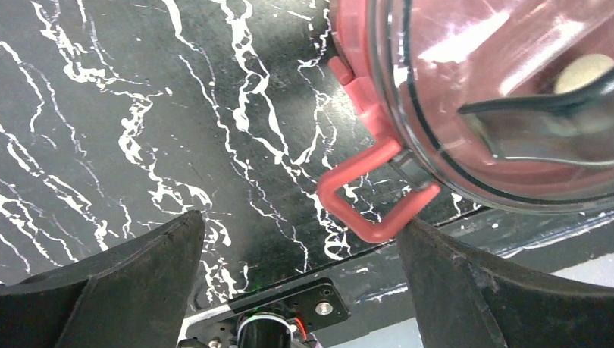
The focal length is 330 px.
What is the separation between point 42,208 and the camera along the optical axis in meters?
0.322

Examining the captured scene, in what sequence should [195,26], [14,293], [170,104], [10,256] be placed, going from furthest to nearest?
[10,256] → [170,104] → [195,26] → [14,293]

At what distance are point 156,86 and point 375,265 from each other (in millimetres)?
288

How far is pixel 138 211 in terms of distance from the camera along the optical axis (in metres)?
0.326

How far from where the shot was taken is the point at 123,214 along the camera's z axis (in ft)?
1.074

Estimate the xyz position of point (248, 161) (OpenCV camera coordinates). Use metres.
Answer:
(-0.055, -0.012, 0.306)

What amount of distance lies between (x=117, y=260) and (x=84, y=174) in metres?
0.272

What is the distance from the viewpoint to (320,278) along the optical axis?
37.8 cm

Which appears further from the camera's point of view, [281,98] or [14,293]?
[281,98]

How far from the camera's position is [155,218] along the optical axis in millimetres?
331

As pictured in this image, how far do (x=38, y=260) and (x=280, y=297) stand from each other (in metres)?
0.270

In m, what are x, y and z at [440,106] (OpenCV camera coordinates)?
(0.040, -0.021, 0.100)

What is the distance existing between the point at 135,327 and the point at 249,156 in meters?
0.223

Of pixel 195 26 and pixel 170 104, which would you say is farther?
pixel 170 104

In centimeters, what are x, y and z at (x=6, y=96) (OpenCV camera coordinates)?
(-25.4, -6.5, 27.2)

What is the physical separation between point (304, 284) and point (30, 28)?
345mm

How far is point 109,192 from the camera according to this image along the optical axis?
0.316 metres

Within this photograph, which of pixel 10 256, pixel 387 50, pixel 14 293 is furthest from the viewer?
pixel 10 256

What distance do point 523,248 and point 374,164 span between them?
0.337 meters

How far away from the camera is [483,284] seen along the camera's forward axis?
7.7 cm

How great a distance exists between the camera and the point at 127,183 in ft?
1.024

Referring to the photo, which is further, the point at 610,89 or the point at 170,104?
the point at 170,104

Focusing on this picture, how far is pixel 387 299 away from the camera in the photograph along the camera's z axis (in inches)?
15.36
